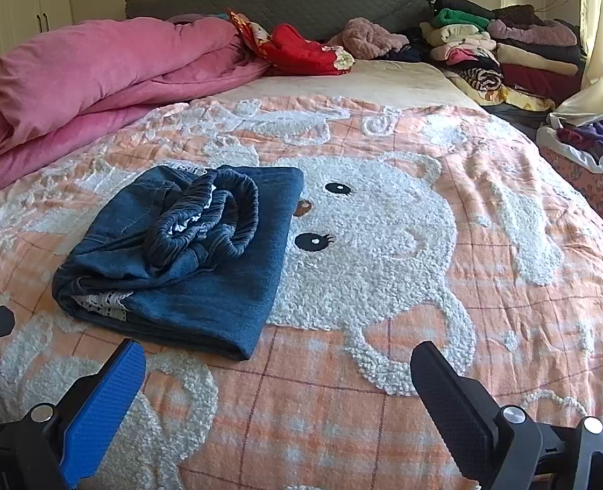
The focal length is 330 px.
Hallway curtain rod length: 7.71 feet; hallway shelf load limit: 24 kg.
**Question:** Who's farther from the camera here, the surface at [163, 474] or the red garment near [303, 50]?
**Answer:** red garment near [303, 50]

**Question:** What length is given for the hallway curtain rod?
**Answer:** The hallway curtain rod is listed as 7.71 feet long.

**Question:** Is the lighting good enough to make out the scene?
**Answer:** Yes, the scene is brightly lit and easy to make out.

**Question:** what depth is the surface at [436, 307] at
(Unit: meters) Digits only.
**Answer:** 0.238

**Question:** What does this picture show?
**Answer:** It shows a folded denim item on a bed with a patterned blanket, seen from above a gripper's two fingers.

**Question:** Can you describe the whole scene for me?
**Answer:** A bed is covered with an orange plaid blanket that has fluffy white animal designs on it, and a folded blue denim item lies on top. Pink bedding is bunched up on the left, and stacks of folded fabric sit at the back right. Two dark gripper fingers reach in from the bottom of the view.

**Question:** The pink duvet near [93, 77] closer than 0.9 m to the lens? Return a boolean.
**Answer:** true

